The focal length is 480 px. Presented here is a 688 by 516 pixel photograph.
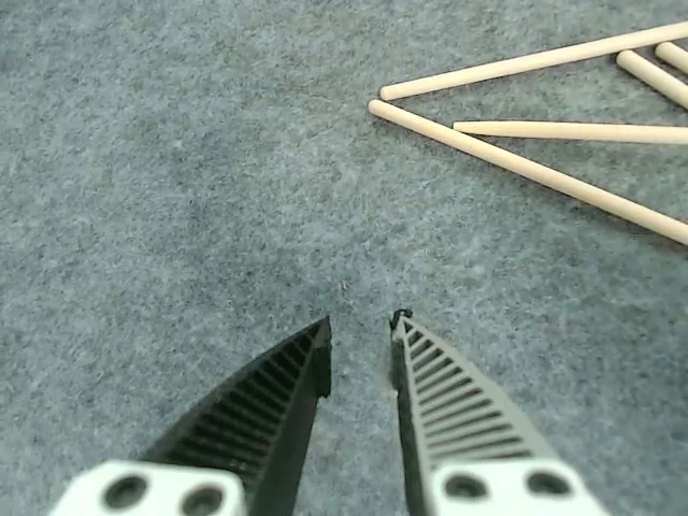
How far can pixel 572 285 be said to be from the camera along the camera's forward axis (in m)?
0.159

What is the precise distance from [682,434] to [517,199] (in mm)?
87

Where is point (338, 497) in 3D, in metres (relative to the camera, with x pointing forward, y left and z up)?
(0.155, 0.002, -0.076)

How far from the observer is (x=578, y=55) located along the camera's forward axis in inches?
7.13

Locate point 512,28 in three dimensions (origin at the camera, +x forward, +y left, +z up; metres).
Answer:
(0.195, -0.068, 0.092)

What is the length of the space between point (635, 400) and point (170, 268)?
16.9 centimetres

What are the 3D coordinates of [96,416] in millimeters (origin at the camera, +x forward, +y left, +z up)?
(183, 92, -60)

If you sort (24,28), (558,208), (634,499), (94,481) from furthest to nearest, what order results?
(24,28) > (558,208) > (634,499) > (94,481)

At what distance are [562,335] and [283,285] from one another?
9.8 cm

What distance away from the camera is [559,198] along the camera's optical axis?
0.556 feet

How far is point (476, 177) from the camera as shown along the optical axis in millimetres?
179

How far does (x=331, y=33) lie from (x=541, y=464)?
0.194m

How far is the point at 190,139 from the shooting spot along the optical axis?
215 millimetres

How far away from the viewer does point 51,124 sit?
237 mm

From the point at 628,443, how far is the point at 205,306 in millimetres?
148

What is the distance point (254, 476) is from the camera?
80 millimetres

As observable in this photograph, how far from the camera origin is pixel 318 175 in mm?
194

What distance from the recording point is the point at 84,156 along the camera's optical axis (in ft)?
0.740

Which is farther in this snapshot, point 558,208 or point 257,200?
point 257,200

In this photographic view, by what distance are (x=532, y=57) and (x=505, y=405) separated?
5.62 inches

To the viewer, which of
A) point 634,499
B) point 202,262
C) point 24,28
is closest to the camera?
point 634,499

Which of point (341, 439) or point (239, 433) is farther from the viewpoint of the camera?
point (341, 439)
